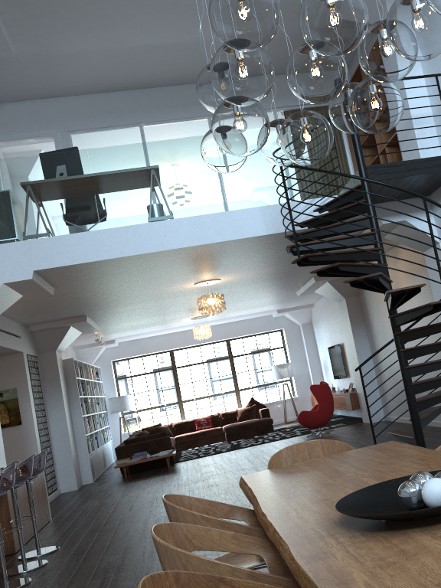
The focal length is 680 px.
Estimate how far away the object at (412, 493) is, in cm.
227.1
